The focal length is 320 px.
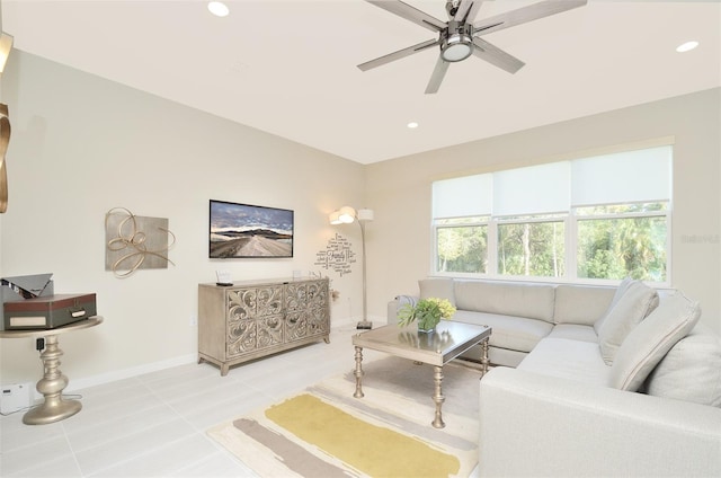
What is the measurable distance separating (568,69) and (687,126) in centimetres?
157

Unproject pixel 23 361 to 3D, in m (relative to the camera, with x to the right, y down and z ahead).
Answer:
(-2.56, 0.93, 2.43)

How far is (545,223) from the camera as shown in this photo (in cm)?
393

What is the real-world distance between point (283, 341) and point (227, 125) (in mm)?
2537

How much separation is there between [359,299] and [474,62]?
3.87 meters

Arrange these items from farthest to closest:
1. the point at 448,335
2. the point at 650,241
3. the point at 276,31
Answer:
the point at 650,241
the point at 448,335
the point at 276,31

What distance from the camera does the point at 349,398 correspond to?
2.53 metres

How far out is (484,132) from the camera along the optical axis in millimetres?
4125

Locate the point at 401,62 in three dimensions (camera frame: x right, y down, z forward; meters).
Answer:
(0.33, -1.41, 2.56)

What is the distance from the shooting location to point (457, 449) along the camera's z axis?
6.15 feet

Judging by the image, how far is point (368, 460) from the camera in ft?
5.84

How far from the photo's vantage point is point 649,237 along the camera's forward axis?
3.33 meters

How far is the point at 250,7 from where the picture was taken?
6.50 feet

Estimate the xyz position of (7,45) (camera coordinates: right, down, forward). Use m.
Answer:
(-1.98, -1.08, 1.80)

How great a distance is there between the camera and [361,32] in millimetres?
2199

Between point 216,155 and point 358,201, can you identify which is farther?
point 358,201

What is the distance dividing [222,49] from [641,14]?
9.27 ft

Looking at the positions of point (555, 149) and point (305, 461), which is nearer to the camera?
point (305, 461)

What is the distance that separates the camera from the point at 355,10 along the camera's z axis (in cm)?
200

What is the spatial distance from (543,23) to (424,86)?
3.40ft

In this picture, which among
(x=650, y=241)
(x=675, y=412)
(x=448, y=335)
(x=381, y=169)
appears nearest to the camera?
(x=675, y=412)

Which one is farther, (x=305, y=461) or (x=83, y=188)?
(x=83, y=188)

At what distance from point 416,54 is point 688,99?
2838mm
